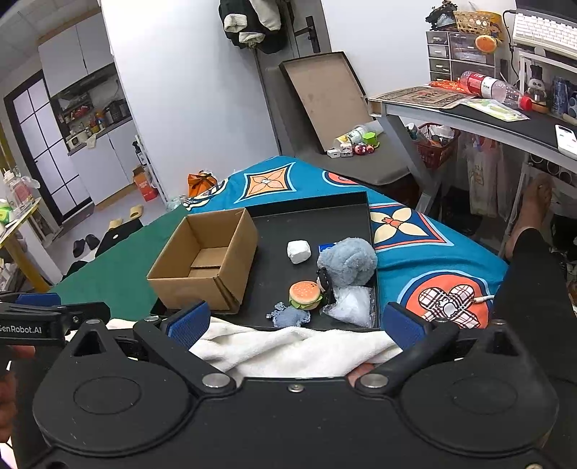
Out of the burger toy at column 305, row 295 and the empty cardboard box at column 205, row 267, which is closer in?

the burger toy

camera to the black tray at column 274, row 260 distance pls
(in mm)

537 mm

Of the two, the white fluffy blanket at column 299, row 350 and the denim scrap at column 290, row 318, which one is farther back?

the denim scrap

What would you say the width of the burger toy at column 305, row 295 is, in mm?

51 mm

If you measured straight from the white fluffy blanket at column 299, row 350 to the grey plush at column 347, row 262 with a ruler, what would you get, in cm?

15.0 cm

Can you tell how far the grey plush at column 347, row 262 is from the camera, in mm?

397 mm

